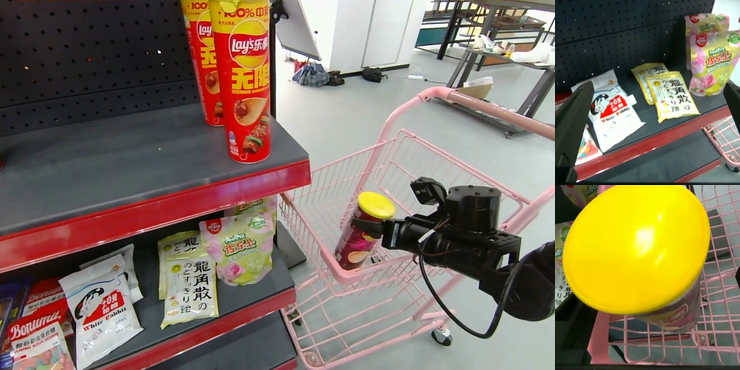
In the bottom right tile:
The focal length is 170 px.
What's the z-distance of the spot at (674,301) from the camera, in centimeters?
around 6.8 cm
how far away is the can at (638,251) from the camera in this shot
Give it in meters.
around 0.070 m
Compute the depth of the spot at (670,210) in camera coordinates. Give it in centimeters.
around 7.2 cm
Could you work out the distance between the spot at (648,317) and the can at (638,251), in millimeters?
around 38 mm
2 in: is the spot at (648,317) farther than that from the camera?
yep
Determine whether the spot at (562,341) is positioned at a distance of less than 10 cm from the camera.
yep
